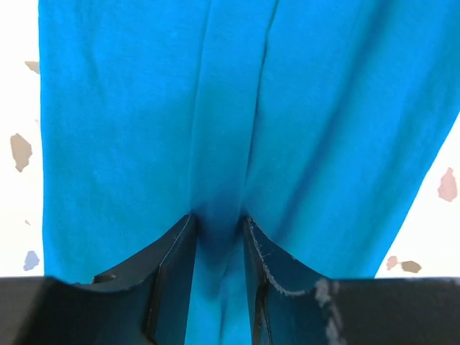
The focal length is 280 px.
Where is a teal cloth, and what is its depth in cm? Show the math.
Position in the image: (302, 115)
Edges: (44, 172), (425, 172)
Size in pixels = 425 - 44 = 381 px
True size ~ 19.4 cm
Distance = focal length * true size / size in pixels = 280 * 19.4 / 381 = 14.3 cm
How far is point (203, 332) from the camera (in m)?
0.18
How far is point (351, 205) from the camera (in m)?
0.15
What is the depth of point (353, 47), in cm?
12.5
